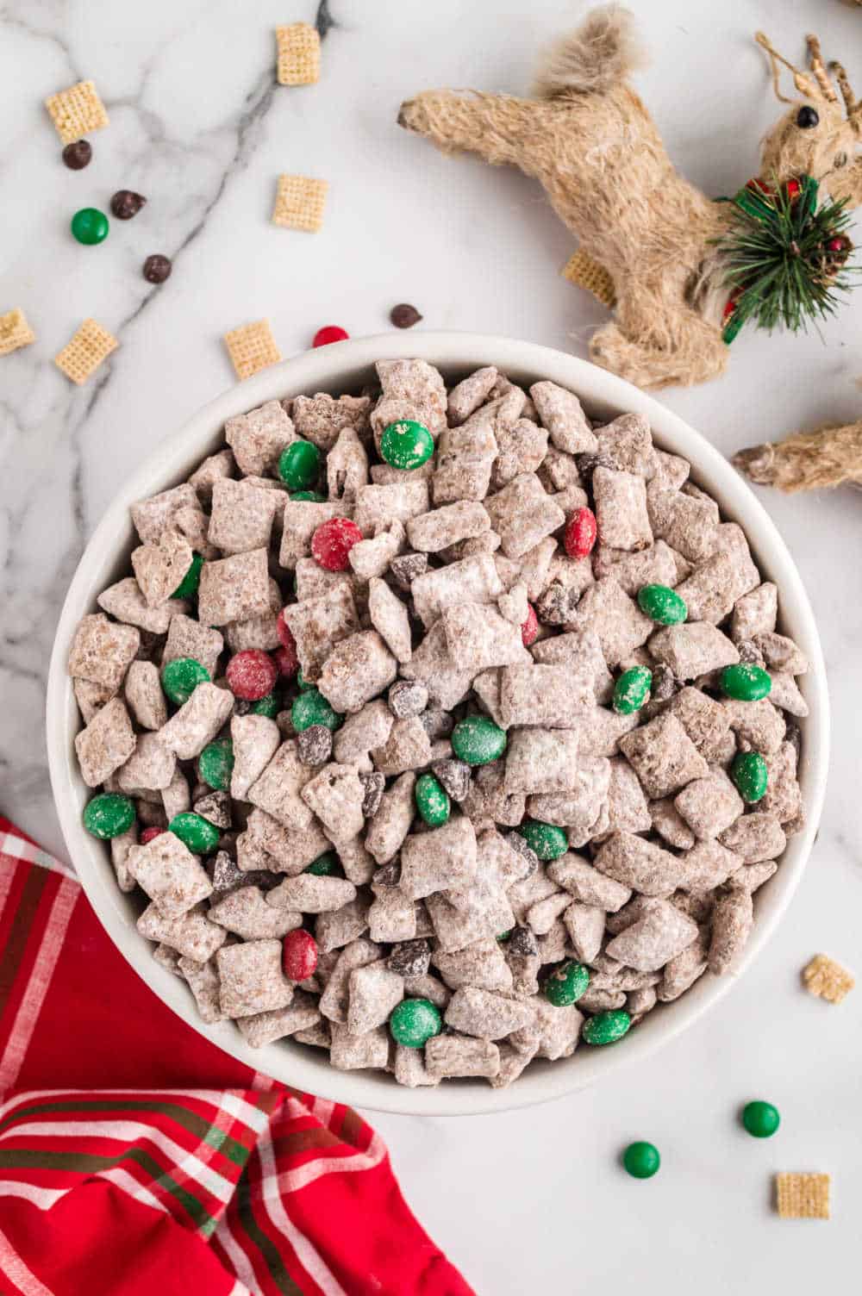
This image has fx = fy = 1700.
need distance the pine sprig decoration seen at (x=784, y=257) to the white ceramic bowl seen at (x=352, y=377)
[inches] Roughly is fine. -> 6 in
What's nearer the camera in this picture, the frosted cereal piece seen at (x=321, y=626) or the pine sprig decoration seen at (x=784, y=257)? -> the frosted cereal piece
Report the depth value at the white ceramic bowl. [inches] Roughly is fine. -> 19 in
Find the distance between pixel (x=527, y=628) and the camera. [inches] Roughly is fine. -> 18 in
